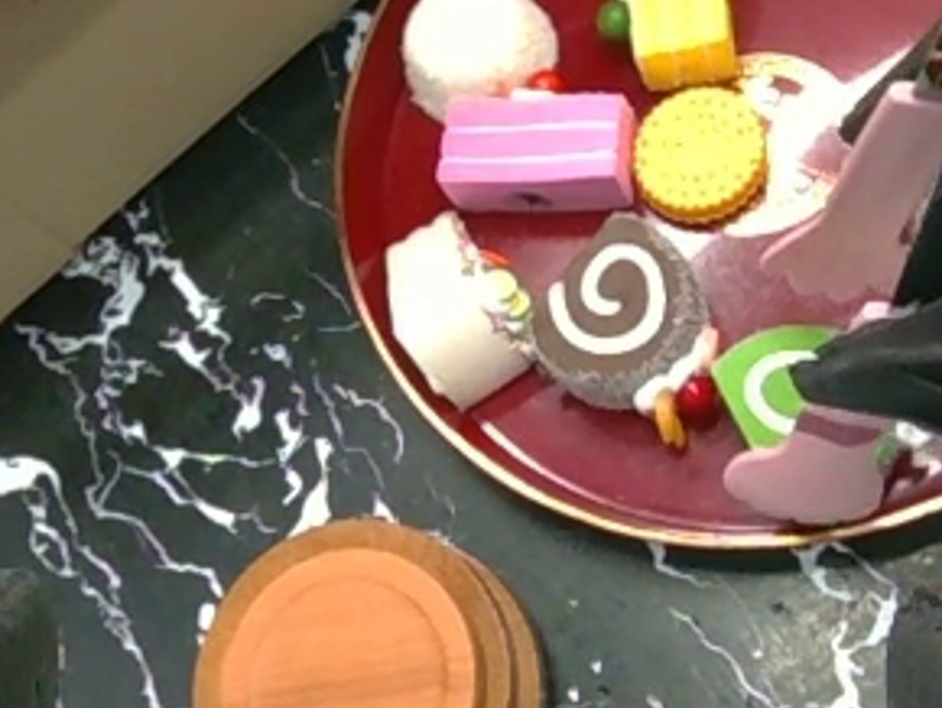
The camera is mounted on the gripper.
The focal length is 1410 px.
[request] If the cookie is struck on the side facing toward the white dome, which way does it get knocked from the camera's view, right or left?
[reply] Right
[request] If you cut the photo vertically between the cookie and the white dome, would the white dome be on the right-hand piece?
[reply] No
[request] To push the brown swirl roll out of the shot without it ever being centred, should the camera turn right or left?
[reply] Left
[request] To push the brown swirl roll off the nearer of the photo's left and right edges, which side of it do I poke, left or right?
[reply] Left
